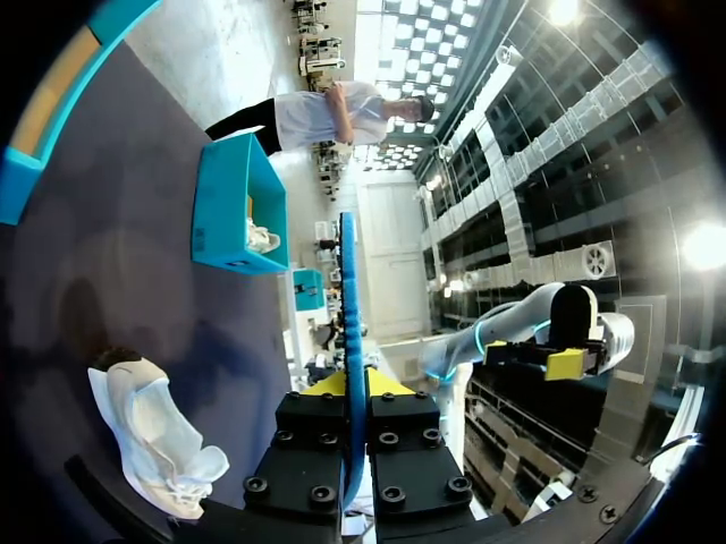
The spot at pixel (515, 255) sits 12 ft from the camera.
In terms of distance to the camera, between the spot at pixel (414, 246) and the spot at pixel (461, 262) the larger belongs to the spot at pixel (414, 246).
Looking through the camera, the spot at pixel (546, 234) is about 10 ft away.
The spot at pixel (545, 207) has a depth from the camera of 10 ft.
